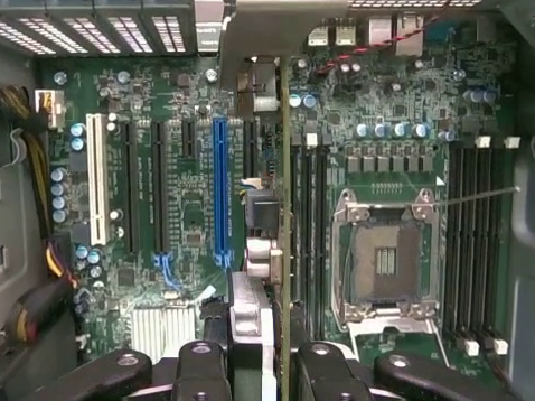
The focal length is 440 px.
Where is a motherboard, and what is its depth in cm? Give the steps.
Position in the image: (399, 142)
Endpoints: (52, 182), (509, 200)
Apparent size = √((509 - 52)² + (200 - 182)²) = 457 px
Physical size ≈ 31.8 cm
Distance from the camera = focal length · physical size / apparent size = 440 · 31.8 / 457 = 30.6 cm
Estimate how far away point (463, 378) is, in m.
0.094
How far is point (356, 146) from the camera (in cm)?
30.3
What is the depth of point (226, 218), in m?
0.301
